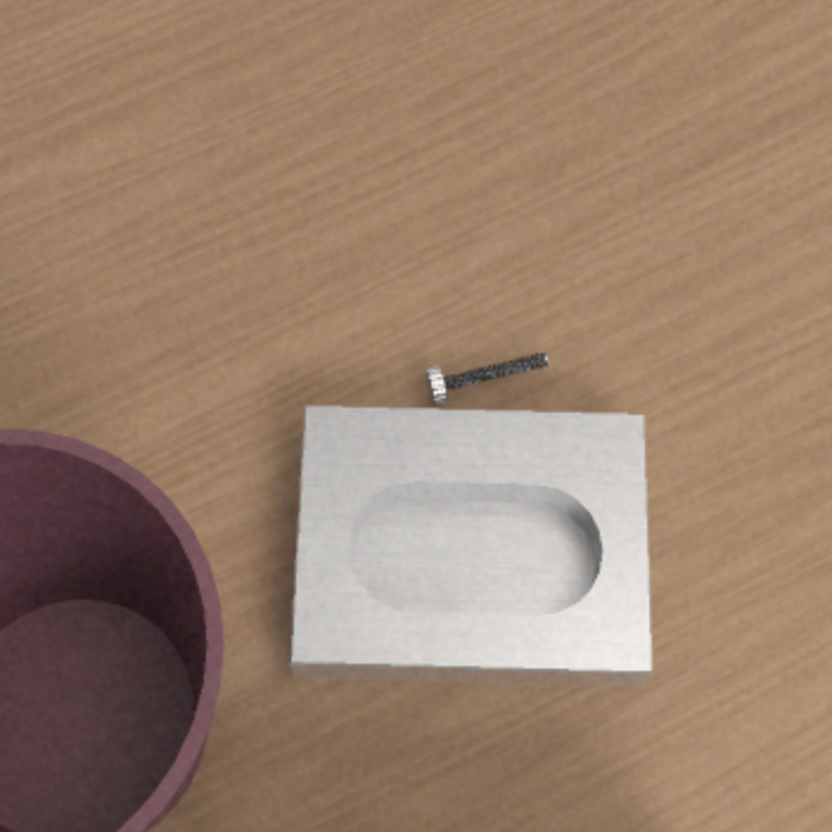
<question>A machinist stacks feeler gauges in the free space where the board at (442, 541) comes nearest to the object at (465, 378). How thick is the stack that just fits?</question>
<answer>roughly 6 mm</answer>
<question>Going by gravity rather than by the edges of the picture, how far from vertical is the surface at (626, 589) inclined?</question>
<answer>roughly 90°</answer>
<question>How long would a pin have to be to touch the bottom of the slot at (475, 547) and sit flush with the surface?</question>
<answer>roughly 14 mm</answer>
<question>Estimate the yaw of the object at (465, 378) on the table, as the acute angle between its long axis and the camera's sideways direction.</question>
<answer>roughly 14°</answer>
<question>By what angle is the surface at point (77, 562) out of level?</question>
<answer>roughly 80°</answer>
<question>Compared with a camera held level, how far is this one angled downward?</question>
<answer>roughly 70°</answer>
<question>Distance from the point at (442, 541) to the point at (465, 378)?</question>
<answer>roughly 41 mm</answer>
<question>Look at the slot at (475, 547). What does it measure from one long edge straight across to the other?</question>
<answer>roughly 30 mm</answer>
